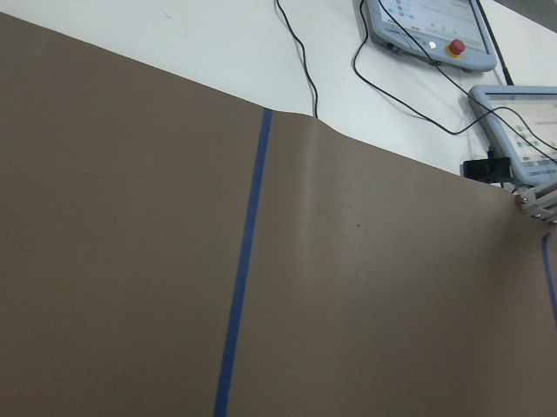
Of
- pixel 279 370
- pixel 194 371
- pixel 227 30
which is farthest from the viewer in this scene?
pixel 227 30

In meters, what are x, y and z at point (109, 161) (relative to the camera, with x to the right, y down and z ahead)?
(-0.155, -0.046, 0.371)

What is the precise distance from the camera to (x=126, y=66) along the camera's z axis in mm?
418

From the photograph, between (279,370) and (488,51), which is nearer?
(279,370)

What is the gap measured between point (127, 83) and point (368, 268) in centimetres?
31.2

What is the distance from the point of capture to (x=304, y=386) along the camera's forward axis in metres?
0.350

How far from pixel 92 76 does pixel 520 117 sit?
2.492ft

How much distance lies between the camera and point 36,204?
333 millimetres

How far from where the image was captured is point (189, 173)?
395mm

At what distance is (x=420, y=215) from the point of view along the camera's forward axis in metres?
0.480

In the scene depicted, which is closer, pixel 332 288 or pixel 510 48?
pixel 332 288

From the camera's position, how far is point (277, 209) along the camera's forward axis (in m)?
0.413

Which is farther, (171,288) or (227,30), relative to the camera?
(227,30)

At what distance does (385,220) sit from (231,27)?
0.408 metres

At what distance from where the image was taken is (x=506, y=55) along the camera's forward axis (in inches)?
36.33

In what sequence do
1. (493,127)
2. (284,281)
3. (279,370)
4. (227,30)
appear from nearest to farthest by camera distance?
(279,370) < (284,281) < (227,30) < (493,127)

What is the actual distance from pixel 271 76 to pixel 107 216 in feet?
1.255

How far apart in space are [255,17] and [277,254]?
46.5 cm

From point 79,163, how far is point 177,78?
0.142 metres

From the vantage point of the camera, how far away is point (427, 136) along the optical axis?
70.9 centimetres

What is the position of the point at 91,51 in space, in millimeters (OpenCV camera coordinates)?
(-190, -162, 410)

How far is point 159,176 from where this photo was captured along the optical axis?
38.2 centimetres

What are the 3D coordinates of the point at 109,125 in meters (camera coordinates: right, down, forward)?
(-0.161, -0.081, 0.384)
